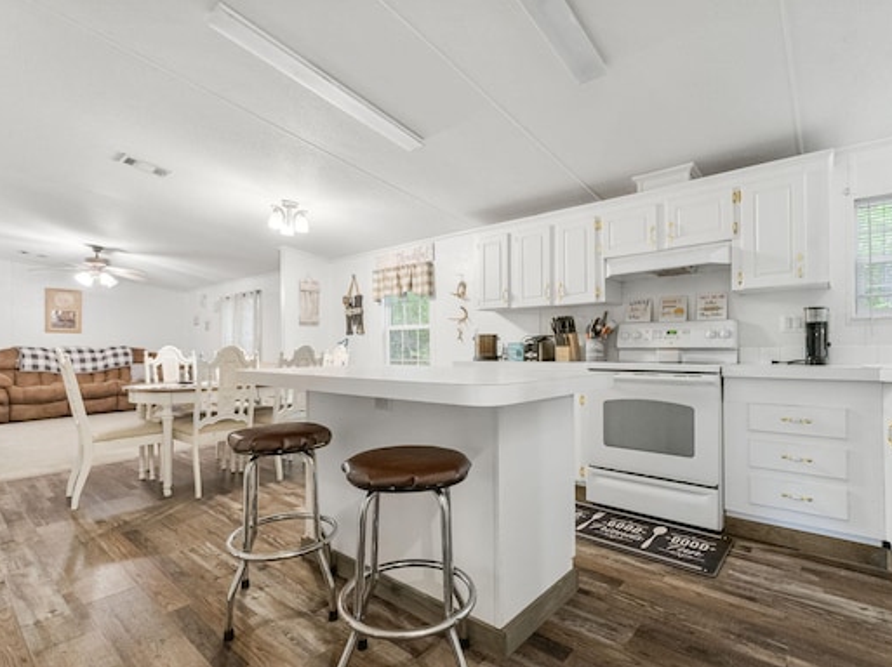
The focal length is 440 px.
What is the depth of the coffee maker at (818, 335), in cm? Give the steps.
Opposite edges: (816, 306), (817, 365)
Actual size ~ 34.8 cm
Size in the image = sqrt((817 - 816)**2 + (365 - 306)**2) = 59 px
Depth = focal length * actual size / size in the image = 440 * 34.8 / 59 = 259.5 cm
